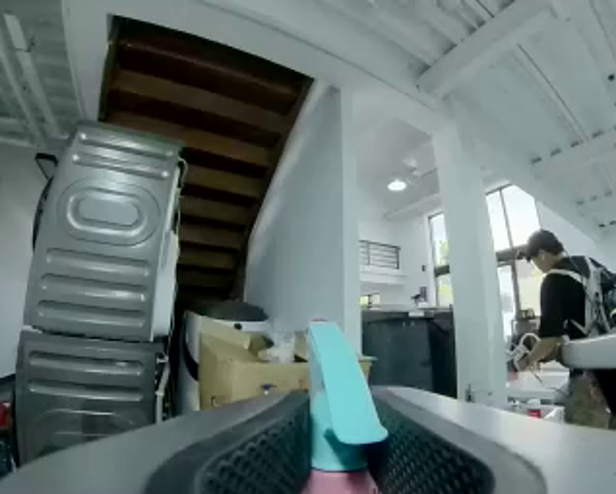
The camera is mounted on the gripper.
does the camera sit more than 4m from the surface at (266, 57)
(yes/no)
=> No.
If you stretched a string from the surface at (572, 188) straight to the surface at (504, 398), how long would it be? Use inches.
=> 135.3in.
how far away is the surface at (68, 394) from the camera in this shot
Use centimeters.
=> 80.9cm.
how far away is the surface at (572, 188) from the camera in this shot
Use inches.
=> 122.5in.
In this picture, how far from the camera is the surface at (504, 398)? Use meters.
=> 1.446m.
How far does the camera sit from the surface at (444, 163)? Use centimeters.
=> 197.9cm.
